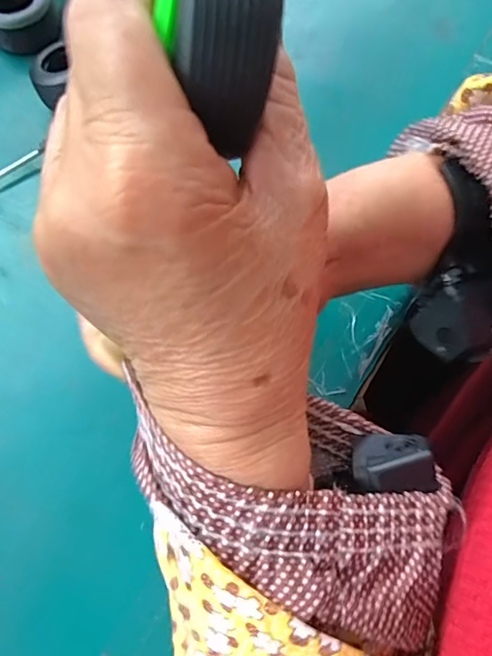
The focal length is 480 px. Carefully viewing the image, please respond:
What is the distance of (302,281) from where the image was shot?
0.128 metres

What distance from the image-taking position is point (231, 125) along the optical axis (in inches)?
4.89

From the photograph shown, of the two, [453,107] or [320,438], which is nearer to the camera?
[320,438]

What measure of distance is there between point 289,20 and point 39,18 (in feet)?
0.539

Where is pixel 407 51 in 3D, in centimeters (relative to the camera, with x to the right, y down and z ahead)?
(11.2, -18.8, 34.7)

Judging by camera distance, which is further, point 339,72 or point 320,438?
point 339,72

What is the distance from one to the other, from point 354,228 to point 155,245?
108 mm

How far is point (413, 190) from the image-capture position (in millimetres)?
201

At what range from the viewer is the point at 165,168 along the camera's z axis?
10.2 cm

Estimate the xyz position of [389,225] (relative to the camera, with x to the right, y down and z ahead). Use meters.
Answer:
(0.059, -0.041, 0.198)

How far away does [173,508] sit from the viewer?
147 millimetres

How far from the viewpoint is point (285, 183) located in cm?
12.4

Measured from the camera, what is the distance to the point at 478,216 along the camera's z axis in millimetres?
207

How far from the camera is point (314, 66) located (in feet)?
1.121

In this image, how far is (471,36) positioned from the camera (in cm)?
34.7

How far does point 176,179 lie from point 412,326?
163mm

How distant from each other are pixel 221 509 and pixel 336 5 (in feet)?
1.180

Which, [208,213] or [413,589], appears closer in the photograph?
[208,213]

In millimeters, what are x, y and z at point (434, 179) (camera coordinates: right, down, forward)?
(79, -61, 205)

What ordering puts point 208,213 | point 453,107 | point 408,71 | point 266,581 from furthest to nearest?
point 408,71 > point 453,107 > point 266,581 > point 208,213

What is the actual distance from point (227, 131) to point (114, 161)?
3.6 centimetres

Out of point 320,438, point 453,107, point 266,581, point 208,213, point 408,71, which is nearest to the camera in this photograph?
point 208,213

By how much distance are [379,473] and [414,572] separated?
0.036 metres
